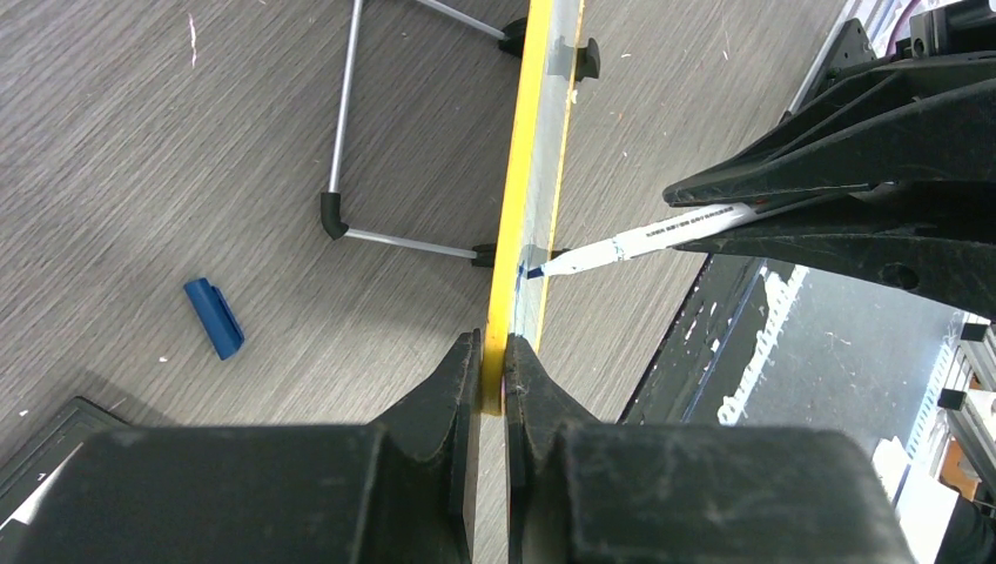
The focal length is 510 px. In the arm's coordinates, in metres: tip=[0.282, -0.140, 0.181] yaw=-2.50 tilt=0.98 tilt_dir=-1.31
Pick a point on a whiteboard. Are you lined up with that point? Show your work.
Whiteboard: at (534, 141)
Going straight down, the gripper lands at: (353, 316)
Error right in the image ~ 0.004 m
Error up in the image ~ 0.056 m
Image right, in the arm's axes = (cos(yaw), sin(yaw)) = (cos(-2.50), sin(-2.50)) = (-0.801, -0.598)
Image up, in the arm's axes = (-sin(yaw), cos(yaw)) = (0.598, -0.801)
Move = error right * image right + error up * image up = 0.004 * (-0.801, -0.598) + 0.056 * (0.598, -0.801) = (0.030, -0.047) m
Target = tip + move = (0.282, -0.140) + (0.030, -0.047) = (0.312, -0.187) m
Length of the move = sqrt(0.030**2 + (-0.047)**2) = 0.056 m
Lined up (within 0.02 m)? 0.056 >= 0.02, so no
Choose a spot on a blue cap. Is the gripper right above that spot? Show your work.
Blue cap: at (214, 317)
Going straight down, the gripper lands at: (353, 316)
Error right in the image ~ -0.072 m
Error up in the image ~ 0.001 m
Image right, in the arm's axes = (cos(yaw), sin(yaw)) = (cos(-2.50), sin(-2.50)) = (-0.801, -0.598)
Image up, in the arm's axes = (-sin(yaw), cos(yaw)) = (0.598, -0.801)
Move = error right * image right + error up * image up = -0.072 * (-0.801, -0.598) + 0.001 * (0.598, -0.801) = (0.058, 0.042) m
Target = tip + move = (0.282, -0.140) + (0.058, 0.042) = (0.340, -0.098) m
Length of the move = sqrt(0.058**2 + 0.042**2) = 0.072 m
Lined up (within 0.02 m)? 0.072 >= 0.02, so no
